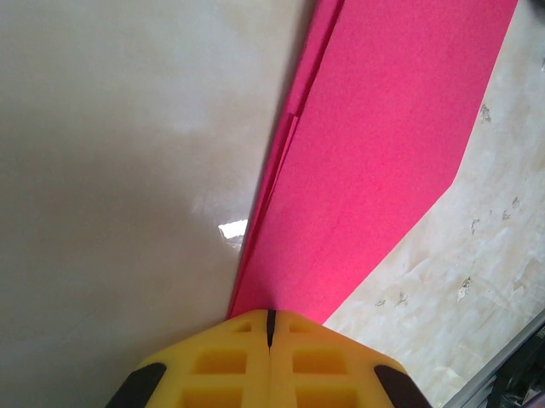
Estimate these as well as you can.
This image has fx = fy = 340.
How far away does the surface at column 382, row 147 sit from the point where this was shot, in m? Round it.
approximately 0.10 m
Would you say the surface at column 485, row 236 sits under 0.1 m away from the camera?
no
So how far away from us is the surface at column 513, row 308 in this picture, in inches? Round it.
approximately 10 in
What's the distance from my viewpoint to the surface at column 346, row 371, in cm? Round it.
approximately 6 cm
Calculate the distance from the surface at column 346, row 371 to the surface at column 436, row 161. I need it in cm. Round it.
approximately 9 cm
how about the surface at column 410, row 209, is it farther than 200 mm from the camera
no
